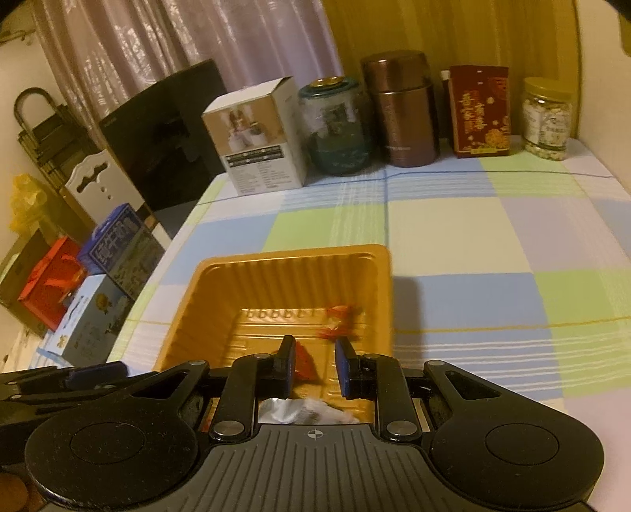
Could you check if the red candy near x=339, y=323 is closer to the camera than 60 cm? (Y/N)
Y
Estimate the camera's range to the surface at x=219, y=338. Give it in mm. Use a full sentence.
From the lens, the surface at x=219, y=338 is about 315 mm away.
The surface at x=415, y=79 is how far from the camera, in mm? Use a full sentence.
In this image, the depth of the surface at x=415, y=79 is roughly 362 mm.
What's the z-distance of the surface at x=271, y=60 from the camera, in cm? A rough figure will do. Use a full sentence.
The z-distance from the camera to the surface at x=271, y=60 is 112 cm.
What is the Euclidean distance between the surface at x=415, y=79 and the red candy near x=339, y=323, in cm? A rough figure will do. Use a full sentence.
The Euclidean distance from the surface at x=415, y=79 to the red candy near x=339, y=323 measures 38 cm.
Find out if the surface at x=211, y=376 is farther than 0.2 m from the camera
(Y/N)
N
